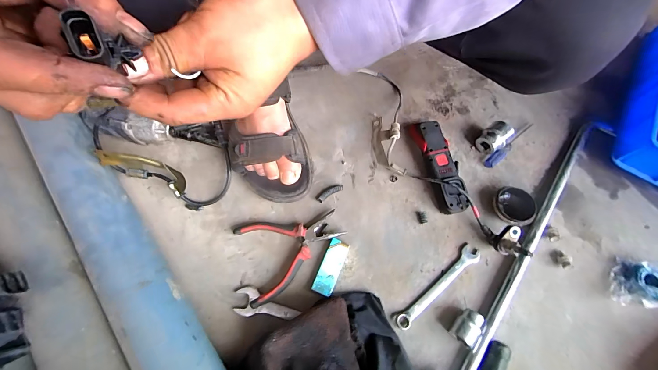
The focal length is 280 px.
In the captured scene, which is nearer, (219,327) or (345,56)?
(345,56)

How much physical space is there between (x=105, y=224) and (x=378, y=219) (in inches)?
13.63

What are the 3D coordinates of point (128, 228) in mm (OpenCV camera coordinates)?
(-246, 54, 346)

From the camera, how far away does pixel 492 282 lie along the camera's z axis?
388mm

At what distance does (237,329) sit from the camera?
35.6 centimetres

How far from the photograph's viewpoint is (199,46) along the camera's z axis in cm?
17.1

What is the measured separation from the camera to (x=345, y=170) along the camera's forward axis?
447mm

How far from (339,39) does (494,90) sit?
16.82 inches

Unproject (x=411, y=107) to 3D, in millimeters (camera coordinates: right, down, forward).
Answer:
(143, -135, 488)

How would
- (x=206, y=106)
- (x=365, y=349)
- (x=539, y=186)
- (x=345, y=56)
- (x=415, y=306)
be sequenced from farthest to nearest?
(x=539, y=186) → (x=415, y=306) → (x=365, y=349) → (x=345, y=56) → (x=206, y=106)

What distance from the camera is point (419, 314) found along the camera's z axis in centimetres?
36.9

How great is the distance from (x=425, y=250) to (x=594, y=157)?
32.6cm

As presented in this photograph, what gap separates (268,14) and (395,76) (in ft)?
1.295

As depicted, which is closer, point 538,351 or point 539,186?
point 538,351

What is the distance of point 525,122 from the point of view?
0.480m

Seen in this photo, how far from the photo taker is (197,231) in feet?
1.321

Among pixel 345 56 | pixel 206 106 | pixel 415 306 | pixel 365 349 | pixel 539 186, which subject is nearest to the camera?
pixel 206 106

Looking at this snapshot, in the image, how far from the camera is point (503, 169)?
0.450 metres

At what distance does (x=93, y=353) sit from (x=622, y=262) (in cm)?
66.2

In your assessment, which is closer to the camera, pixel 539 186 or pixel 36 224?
pixel 36 224

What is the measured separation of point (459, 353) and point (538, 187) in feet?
0.913

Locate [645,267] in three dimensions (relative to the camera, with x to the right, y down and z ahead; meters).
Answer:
(0.422, 0.110, 0.376)

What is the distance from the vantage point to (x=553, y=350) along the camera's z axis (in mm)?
360
